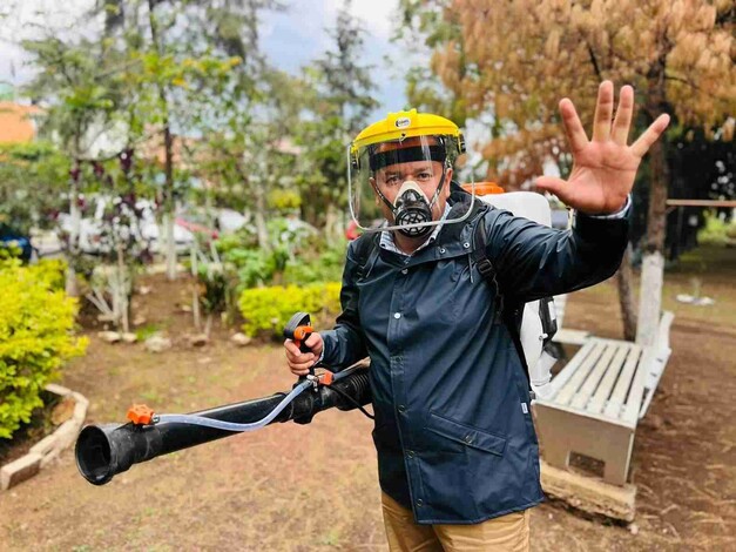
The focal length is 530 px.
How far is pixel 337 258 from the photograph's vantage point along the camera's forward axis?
8.21 m

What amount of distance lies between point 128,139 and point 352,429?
494 cm

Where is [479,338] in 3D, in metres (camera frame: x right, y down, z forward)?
(0.31, 0.18, 1.49)

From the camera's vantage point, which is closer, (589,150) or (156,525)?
(589,150)

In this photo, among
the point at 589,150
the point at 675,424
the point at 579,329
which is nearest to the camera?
the point at 589,150

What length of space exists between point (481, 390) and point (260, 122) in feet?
26.3

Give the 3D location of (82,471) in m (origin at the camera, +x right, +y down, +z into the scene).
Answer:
(-0.69, 0.47, 1.27)

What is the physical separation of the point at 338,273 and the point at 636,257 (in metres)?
9.95

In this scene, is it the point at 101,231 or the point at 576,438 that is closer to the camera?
the point at 576,438

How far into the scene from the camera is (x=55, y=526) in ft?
9.70

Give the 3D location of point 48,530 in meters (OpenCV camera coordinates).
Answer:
(-1.77, 1.41, 2.93)

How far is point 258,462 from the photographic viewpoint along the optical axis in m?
3.73

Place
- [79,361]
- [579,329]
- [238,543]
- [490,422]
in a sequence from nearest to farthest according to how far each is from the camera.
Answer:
[490,422], [238,543], [79,361], [579,329]

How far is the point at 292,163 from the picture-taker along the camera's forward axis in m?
10.2

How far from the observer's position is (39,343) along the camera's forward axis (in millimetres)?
3445

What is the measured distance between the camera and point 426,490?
4.90 feet

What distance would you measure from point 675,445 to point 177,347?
4.99 metres

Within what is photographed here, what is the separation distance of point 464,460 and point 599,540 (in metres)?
2.06

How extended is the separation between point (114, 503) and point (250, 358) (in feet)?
8.78

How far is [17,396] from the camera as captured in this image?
3.44 m

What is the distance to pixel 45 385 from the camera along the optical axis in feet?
12.1

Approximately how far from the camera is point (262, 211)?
346 inches

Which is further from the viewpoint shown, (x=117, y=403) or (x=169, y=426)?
(x=117, y=403)
